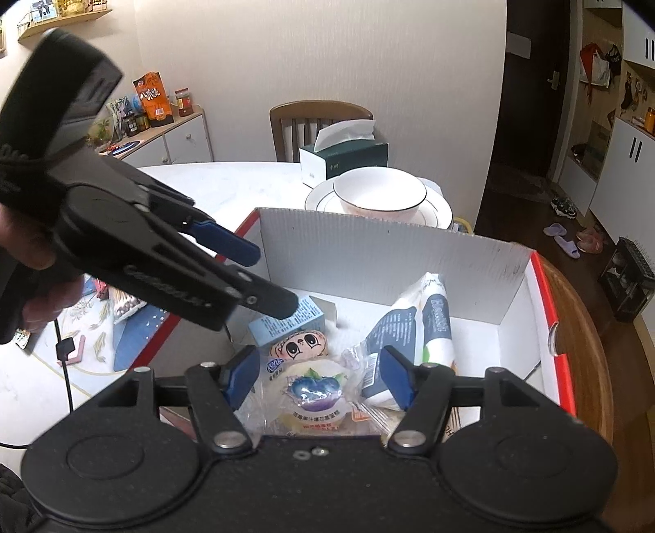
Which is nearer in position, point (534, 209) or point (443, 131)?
point (443, 131)

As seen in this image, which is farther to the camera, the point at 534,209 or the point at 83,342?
the point at 534,209

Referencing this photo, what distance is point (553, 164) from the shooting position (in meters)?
2.131

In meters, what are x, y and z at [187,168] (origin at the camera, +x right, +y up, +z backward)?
(-0.348, 0.290, -0.698)

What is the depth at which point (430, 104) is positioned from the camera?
3.291 ft

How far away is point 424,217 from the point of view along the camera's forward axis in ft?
1.288

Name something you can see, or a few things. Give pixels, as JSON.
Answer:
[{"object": "clear-wrapped yellow pastry", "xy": [311, 398]}]

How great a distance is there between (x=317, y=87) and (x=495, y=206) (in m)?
1.585

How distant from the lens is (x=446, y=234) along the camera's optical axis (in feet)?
0.845

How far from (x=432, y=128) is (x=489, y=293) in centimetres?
104.5

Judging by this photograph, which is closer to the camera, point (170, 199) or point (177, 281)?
point (177, 281)

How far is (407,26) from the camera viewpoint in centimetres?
79.9

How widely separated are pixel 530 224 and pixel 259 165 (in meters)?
1.982

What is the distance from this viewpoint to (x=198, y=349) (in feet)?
0.773

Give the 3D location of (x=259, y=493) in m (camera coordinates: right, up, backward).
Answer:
(-0.011, -0.036, -0.042)

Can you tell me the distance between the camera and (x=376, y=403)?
0.217 metres

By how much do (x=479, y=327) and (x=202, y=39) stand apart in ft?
4.865

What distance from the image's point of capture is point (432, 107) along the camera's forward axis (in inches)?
39.70
